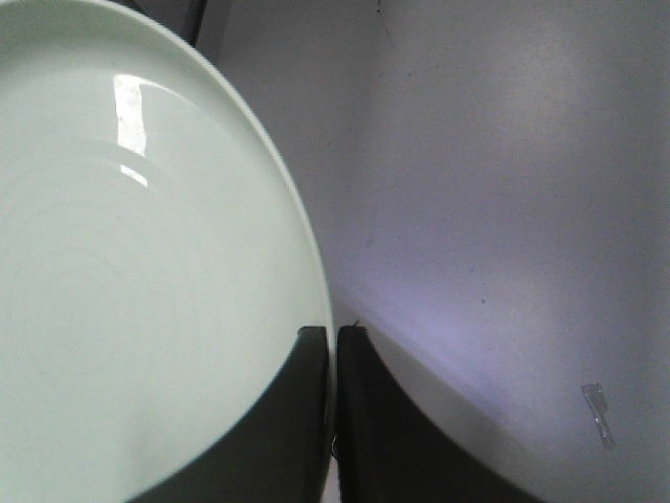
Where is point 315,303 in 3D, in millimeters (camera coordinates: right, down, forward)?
(-4, 17, 123)

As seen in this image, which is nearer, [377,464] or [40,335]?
[377,464]

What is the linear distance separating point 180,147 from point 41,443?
0.103 metres

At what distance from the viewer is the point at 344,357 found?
0.100 meters

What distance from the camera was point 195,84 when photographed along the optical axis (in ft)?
0.455

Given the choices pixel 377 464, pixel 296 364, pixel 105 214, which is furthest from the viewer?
pixel 105 214

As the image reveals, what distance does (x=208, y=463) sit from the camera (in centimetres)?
6.6

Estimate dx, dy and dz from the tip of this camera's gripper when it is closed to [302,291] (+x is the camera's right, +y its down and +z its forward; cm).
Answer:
(-0.8, -1.6, 0.9)

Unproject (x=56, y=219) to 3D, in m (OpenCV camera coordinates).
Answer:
(-0.082, -0.004, 0.156)

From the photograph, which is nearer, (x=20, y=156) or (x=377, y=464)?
(x=377, y=464)

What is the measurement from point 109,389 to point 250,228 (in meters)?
0.067

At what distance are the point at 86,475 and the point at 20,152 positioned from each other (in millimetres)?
99

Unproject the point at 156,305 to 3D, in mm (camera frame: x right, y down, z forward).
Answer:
(-51, 21, 152)

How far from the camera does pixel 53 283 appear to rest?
15.9cm

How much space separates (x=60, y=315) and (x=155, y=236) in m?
0.042

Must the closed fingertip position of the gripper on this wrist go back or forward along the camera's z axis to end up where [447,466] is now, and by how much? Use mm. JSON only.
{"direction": "back", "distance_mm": 54}

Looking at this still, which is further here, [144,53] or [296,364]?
[144,53]

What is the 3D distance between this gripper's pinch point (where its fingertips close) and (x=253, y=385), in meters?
0.030

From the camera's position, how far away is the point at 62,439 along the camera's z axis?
0.161m

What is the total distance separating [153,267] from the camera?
15.2 cm

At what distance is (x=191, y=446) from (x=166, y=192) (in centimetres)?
7.2

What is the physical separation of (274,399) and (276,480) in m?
0.023

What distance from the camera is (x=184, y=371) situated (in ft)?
0.485

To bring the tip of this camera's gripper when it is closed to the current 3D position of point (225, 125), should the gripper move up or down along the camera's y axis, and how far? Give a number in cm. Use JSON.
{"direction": "up", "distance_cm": 5.9}

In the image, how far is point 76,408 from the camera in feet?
0.525

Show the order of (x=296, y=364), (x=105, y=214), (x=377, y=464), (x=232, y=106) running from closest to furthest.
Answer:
(x=377, y=464) < (x=296, y=364) < (x=232, y=106) < (x=105, y=214)

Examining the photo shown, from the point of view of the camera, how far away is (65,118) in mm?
152
